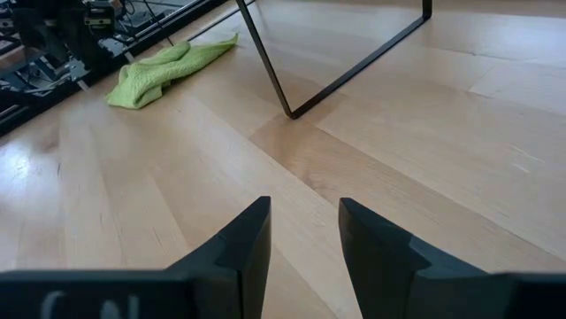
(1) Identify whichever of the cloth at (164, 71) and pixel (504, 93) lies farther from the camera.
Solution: The cloth at (164, 71)
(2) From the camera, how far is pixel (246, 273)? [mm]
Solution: 60 mm
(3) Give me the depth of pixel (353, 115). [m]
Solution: 0.246 m
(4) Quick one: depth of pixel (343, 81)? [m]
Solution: 0.288 m
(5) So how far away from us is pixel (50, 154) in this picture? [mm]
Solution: 411 mm
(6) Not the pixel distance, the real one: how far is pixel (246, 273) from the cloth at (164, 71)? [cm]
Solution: 42.4 cm
